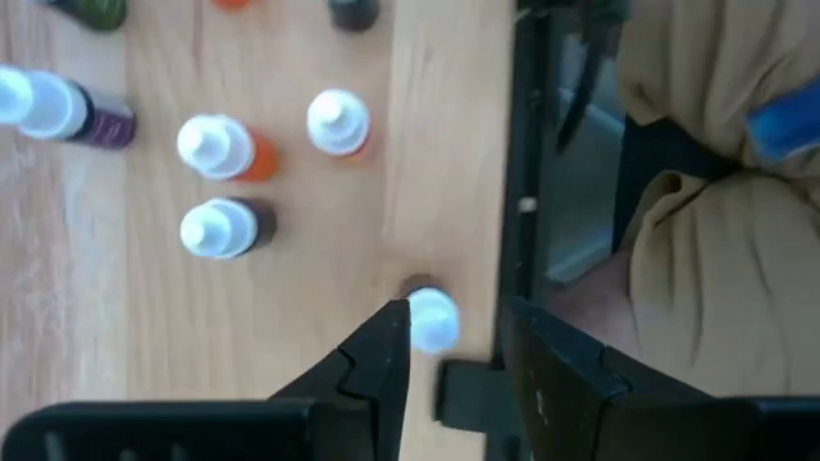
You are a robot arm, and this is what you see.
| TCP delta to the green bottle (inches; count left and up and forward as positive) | +4.4, +3.0, +2.0 |
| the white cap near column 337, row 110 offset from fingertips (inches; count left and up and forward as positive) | +1.2, +1.9, +0.5 |
